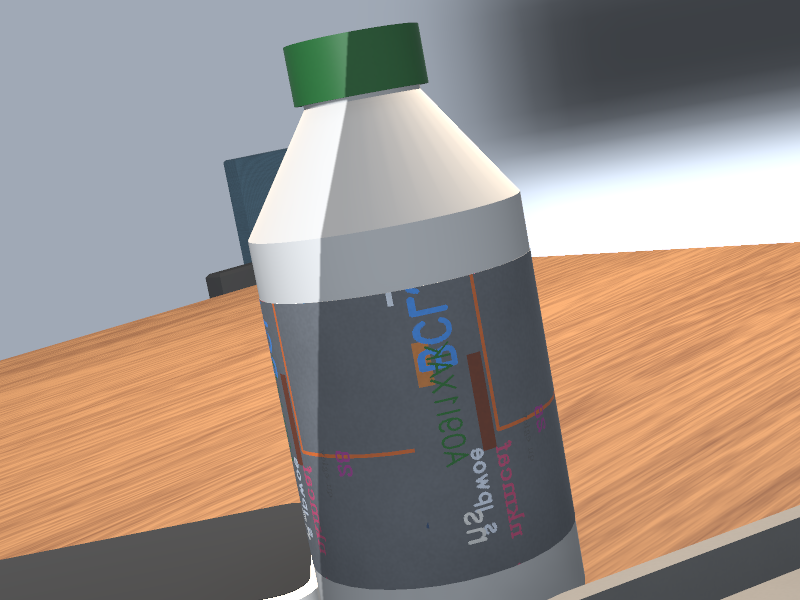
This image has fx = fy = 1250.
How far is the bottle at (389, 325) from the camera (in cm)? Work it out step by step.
Physical size ≈ 5.9 cm
Edges: (269, 346), (538, 299)
Size in pixels = √((538 - 269)² + (346 - 299)²) = 273 px
Depth = focal length × physical size / size in pixels = 1250 × 5.9 / 273 = 27.0 cm
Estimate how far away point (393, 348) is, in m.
0.252
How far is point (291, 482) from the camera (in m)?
0.409
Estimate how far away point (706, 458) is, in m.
0.356
